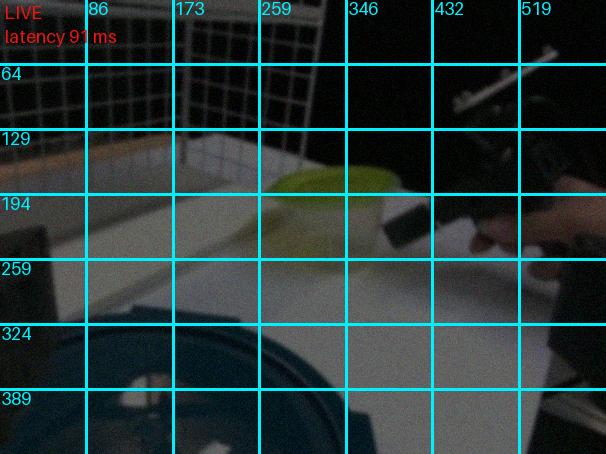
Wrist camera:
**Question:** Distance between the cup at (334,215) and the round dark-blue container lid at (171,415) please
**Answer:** 25.9 centimeters

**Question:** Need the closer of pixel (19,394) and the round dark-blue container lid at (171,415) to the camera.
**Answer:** pixel (19,394)

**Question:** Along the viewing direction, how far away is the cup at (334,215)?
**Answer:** 41.3 centimeters

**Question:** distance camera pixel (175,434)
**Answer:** 17.1 centimeters

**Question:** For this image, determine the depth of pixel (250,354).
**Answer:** 20.6 centimeters

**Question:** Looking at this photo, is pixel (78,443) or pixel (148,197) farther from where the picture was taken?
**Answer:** pixel (148,197)

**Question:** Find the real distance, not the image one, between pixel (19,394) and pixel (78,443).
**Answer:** 10.6 centimeters

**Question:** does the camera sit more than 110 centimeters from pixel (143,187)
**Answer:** no

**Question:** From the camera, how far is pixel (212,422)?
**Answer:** 17.7 centimeters

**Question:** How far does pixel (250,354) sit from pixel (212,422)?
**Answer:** 3.6 centimeters

